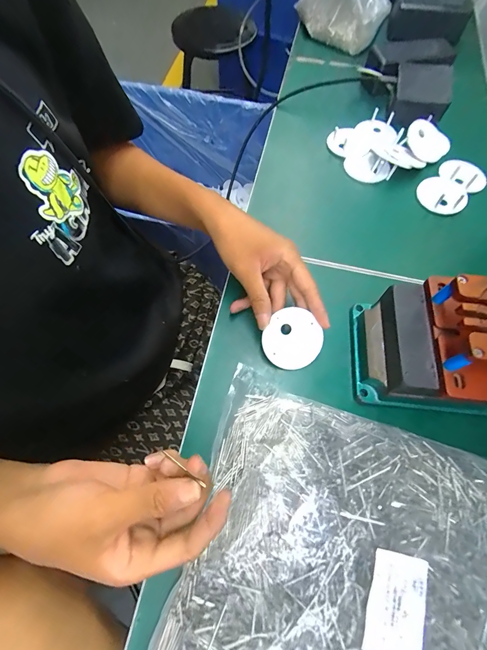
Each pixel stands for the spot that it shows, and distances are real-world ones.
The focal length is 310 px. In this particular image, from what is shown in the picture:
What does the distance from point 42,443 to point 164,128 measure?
2.826 ft

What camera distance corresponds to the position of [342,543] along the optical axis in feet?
0.760

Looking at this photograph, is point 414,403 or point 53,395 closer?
point 53,395

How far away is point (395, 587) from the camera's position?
0.209 m

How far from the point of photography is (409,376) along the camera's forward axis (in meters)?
0.261

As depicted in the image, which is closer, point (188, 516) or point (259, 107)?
point (188, 516)

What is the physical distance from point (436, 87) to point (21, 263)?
0.580m

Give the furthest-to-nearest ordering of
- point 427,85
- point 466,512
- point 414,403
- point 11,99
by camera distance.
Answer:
point 427,85 → point 414,403 → point 466,512 → point 11,99

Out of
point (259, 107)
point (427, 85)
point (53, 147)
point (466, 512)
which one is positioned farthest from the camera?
point (259, 107)

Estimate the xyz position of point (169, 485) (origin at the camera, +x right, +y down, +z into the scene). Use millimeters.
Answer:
(-49, 106, 202)

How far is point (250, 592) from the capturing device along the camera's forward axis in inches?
9.00

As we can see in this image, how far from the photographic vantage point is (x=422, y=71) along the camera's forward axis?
1.468 feet

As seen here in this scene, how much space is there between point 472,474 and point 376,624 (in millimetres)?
143

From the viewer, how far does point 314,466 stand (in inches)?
10.37

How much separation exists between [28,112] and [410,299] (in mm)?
325

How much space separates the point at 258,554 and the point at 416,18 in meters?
0.858

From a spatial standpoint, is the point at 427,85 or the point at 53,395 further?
the point at 427,85

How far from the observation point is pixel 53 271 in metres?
0.227

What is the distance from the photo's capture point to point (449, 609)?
0.223 metres

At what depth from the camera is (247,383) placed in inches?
12.25

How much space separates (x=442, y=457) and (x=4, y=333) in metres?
0.372

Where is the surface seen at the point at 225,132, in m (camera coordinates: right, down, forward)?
(-0.048, -0.512, 0.819)

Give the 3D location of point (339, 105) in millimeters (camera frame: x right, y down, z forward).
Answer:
(144, -328, 459)
